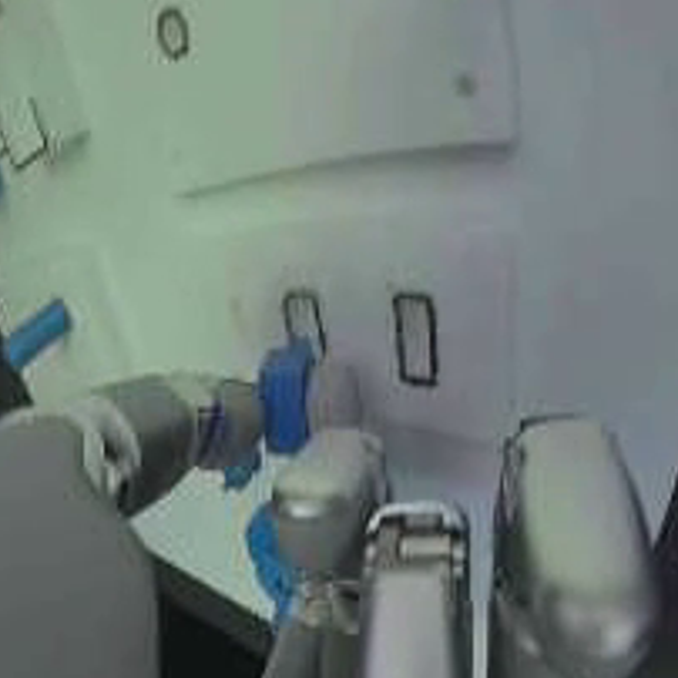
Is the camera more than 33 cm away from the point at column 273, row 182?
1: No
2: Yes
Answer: 1
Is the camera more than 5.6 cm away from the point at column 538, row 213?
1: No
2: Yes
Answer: 2
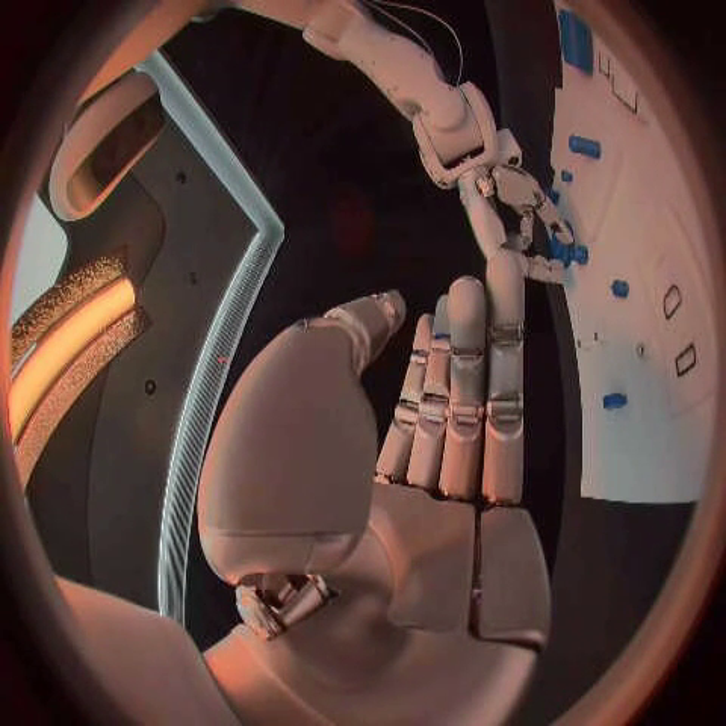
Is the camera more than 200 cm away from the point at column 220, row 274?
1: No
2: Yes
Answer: 1
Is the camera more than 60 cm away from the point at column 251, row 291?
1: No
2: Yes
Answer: 2
